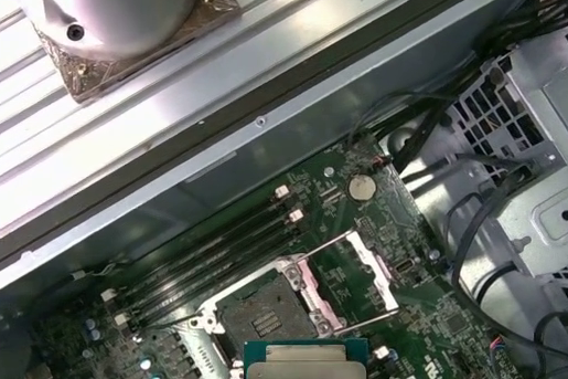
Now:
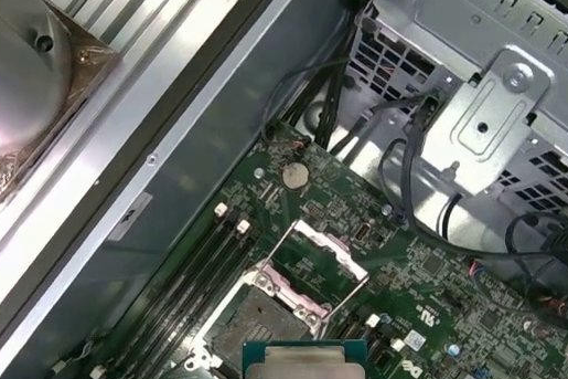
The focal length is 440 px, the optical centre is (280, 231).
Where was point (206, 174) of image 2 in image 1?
[285, 153]
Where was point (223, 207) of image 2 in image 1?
[284, 190]
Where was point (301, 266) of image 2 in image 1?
[333, 274]
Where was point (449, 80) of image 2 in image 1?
[552, 157]
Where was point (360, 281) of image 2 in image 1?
[387, 311]
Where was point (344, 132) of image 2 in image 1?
[422, 165]
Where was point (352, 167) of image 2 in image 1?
[416, 201]
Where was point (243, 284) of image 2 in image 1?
[272, 269]
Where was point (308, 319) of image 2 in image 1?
[320, 326]
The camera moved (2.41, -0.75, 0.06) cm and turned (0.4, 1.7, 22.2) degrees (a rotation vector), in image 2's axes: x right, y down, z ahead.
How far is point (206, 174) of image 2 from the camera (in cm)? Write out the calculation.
In image 1: (285, 153)
Lens distortion: small
With the camera's turn undone = (285, 153) rotated by (-0.4, -1.7, -22.2) degrees = (243, 162)
Shift in x = 243 - 206 = 37 px
Pixels from centre = 243 - 280 = -37 px
Depth = (focal length * move right - pixels from centre * move ahead) / shift = (440 * 2.41 - (-37) * 0.06) / 37 = (1060.4 - (-2.22)) / 37 = 1062.62 / 37 = 28.7 cm
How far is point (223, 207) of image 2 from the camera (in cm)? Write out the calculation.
In image 1: (284, 190)
Lens distortion: small
With the camera's turn undone = (284, 190) rotated by (-0.4, -1.7, -22.2) degrees = (256, 197)
Shift in x = 256 - 223 = 33 px
Pixels from centre = 256 - 280 = -24 px
Depth = (focal length * move right - pixels from centre * move ahead) / shift = (440 * 2.41 - (-24) * 0.06) / 33 = (1060.4 - (-1.44)) / 33 = 1061.84 / 33 = 32.2 cm
